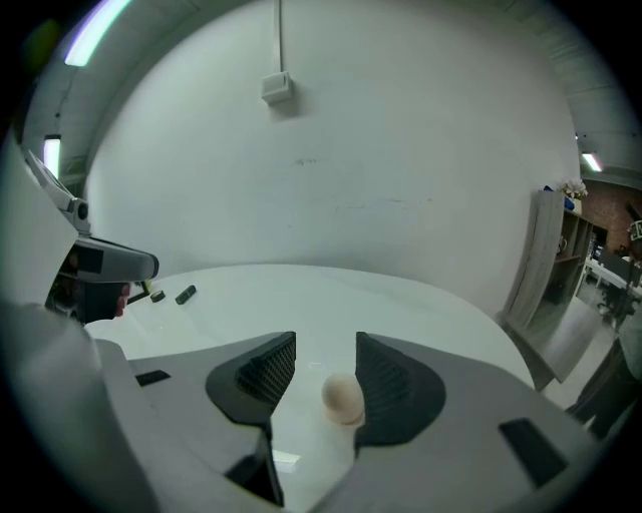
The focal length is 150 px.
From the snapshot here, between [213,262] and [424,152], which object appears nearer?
[424,152]

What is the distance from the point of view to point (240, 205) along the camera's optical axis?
0.478m

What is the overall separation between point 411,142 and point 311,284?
508 mm

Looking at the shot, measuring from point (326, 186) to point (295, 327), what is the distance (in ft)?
1.268

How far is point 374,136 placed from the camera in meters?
0.364

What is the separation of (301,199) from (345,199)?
13.6cm

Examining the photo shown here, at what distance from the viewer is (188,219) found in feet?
1.702

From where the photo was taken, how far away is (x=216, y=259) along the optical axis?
56.2 cm

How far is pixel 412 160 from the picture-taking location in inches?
14.70

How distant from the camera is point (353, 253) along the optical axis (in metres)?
0.491

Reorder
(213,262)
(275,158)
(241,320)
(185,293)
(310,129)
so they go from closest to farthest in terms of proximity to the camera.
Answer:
(241,320) → (185,293) → (310,129) → (275,158) → (213,262)

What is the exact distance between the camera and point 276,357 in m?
0.080

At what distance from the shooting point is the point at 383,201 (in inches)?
16.82

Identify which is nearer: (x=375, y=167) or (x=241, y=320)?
(x=241, y=320)

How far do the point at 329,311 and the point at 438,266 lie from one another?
1.474 feet

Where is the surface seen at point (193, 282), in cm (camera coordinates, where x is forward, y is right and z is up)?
(43.7, -47.2, -8.4)

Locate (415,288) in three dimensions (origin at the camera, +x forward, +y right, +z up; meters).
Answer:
(0.311, 0.204, -0.067)

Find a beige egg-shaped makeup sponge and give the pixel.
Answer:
(343, 398)
